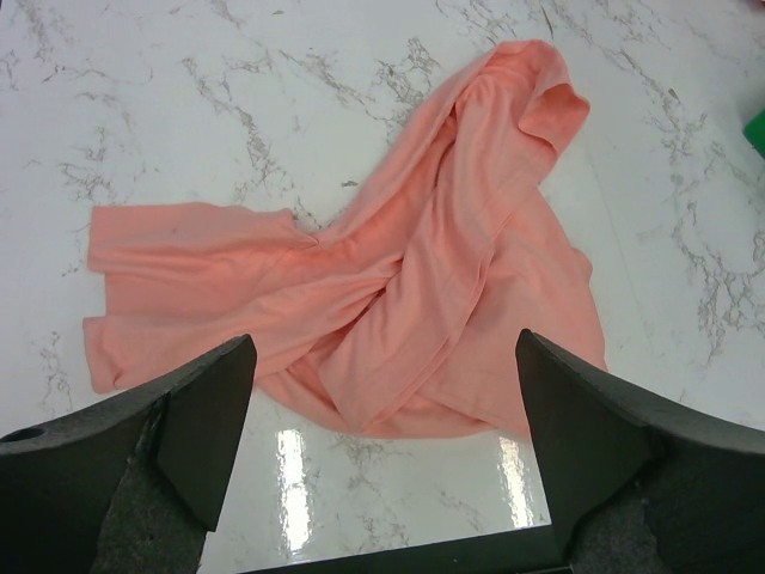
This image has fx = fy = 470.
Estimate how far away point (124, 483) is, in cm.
7.7
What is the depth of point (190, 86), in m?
0.467
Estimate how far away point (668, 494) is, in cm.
6.9
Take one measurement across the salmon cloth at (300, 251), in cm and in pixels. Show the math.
True size ≈ 41.1 cm
Endpoints: (89, 266), (564, 234)
Apparent size = √((564 − 89)² + (266 − 234)²) = 476 px
